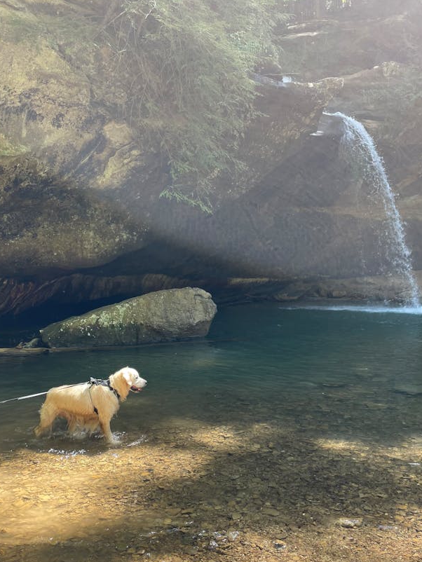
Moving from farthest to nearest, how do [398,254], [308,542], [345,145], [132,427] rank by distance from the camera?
[398,254], [345,145], [132,427], [308,542]

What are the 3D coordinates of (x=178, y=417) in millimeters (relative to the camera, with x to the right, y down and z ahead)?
(-530, 2223, 8032)

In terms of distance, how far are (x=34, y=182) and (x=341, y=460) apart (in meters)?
11.8

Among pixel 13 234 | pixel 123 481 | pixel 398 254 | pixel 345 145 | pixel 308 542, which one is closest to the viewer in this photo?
pixel 308 542

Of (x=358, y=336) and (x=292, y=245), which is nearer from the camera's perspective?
(x=358, y=336)

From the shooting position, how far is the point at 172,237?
63.5ft

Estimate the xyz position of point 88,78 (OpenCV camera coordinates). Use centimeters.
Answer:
(-366, -608, 1473)

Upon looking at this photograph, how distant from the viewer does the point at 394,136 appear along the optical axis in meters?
24.9

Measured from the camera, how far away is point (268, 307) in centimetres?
2575

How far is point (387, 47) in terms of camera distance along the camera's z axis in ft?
93.8

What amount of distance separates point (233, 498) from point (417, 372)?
7.53 metres

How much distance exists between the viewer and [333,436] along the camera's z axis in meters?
6.90

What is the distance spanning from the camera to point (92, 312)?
1608 cm

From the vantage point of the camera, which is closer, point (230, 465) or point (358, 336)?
point (230, 465)

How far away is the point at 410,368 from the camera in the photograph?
1152 centimetres

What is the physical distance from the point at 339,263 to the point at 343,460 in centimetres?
2243

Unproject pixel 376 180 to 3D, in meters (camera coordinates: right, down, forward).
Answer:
(8.70, -5.28, 25.54)

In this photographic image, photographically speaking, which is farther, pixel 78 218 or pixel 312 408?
pixel 78 218

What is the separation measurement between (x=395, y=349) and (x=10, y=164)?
11972 millimetres

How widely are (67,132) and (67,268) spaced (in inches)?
201

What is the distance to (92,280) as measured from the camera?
2070 cm

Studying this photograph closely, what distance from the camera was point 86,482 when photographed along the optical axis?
18.0ft

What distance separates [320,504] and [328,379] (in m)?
5.87
